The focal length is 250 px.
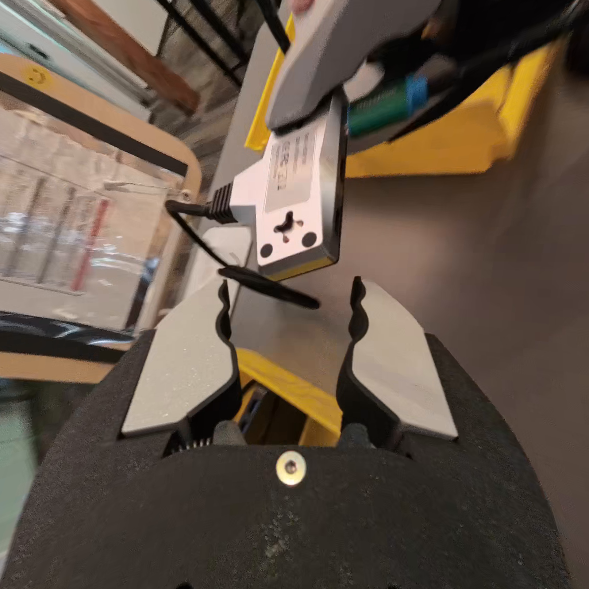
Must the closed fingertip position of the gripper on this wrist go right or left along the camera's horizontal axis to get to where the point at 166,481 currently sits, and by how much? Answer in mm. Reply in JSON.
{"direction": "left", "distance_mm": 23}

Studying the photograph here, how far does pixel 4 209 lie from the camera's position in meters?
0.263

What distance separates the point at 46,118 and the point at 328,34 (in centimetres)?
35.0

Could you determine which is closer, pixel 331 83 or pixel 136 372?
pixel 136 372

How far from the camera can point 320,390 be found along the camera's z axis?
0.304 meters

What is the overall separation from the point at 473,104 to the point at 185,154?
33.4 cm

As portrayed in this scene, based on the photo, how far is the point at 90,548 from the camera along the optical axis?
39 mm

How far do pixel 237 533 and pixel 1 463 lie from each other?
16.808ft

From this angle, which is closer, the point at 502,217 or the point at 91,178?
the point at 502,217

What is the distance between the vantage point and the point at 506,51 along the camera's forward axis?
3.43 inches

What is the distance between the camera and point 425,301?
0.261m

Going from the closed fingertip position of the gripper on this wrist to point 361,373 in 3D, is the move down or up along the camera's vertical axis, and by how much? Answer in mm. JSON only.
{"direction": "down", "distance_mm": 32}

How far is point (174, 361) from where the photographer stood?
0.076m

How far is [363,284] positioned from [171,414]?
0.092 meters

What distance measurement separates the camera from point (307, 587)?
3.6cm

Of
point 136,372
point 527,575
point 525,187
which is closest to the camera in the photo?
point 527,575

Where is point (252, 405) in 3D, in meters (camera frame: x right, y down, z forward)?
(-0.039, 0.103, 0.229)

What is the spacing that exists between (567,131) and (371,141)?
0.221 meters

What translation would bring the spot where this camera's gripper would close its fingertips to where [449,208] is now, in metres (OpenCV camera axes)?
(0.167, -0.084, 0.121)

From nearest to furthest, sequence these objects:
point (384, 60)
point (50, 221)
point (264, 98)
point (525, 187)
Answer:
point (384, 60), point (525, 187), point (50, 221), point (264, 98)

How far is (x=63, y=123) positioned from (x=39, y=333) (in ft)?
0.793

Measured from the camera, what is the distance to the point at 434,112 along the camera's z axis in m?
0.140

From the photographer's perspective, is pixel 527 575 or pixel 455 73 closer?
pixel 527 575

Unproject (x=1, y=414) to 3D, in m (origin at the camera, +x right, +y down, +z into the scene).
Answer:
(-4.578, 1.881, 3.859)

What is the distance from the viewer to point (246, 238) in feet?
1.500

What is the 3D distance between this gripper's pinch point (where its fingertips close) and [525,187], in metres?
0.250

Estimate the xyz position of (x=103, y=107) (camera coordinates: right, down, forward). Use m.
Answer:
(-0.233, -0.227, 0.301)
